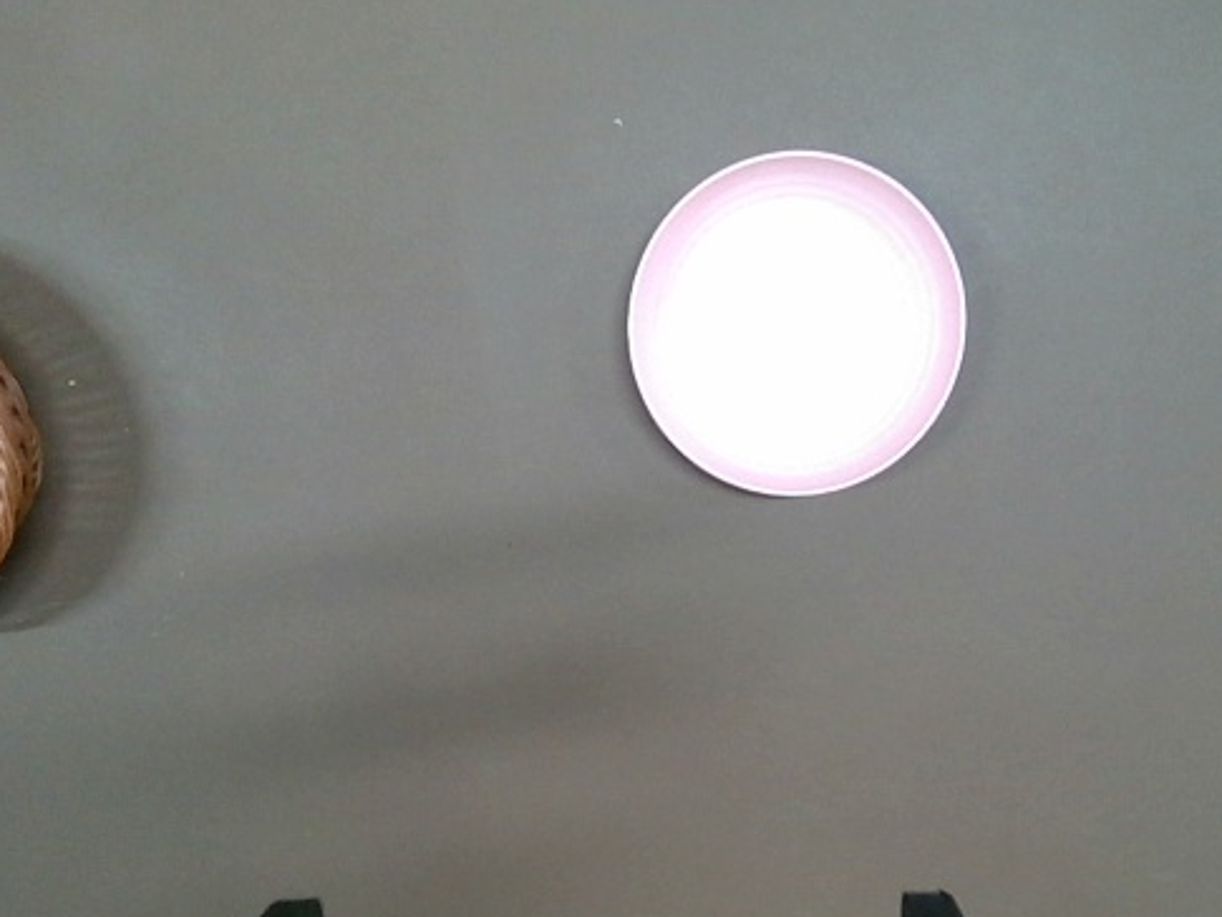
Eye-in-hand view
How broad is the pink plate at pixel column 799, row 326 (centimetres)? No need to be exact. 20 centimeters.
